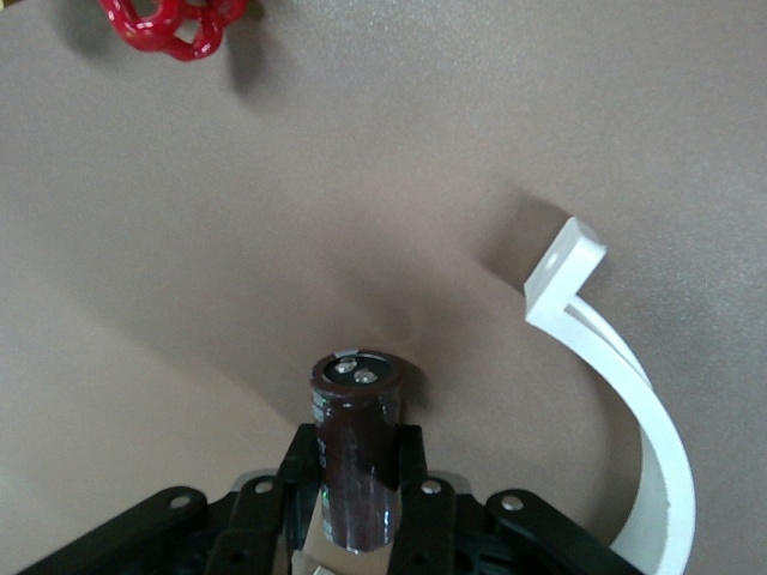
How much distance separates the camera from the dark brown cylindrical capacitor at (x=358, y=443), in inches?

5.4 inches or so.

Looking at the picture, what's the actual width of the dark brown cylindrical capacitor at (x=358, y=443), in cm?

I'd say 2.4 centimetres.

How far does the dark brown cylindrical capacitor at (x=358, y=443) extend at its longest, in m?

0.066 metres, roughly.

